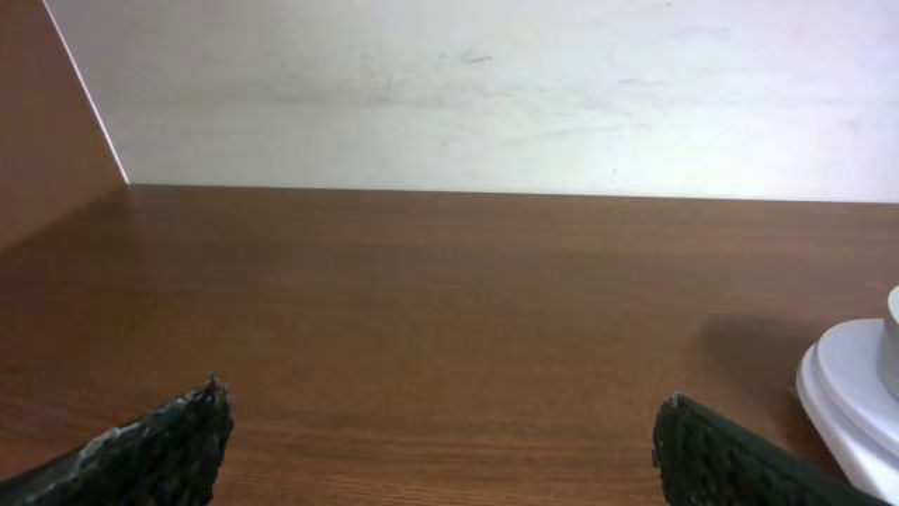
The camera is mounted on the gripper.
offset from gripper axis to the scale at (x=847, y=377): right: 241 mm / down: 115 mm
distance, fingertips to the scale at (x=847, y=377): 302 mm
